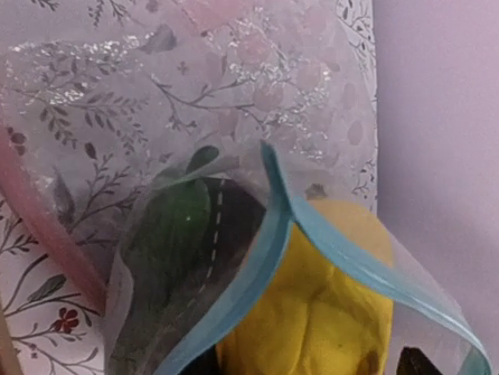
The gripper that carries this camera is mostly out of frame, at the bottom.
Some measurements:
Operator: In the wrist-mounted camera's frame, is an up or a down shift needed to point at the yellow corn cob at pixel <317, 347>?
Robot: Up
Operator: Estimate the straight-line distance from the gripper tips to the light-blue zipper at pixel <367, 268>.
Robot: 34 mm
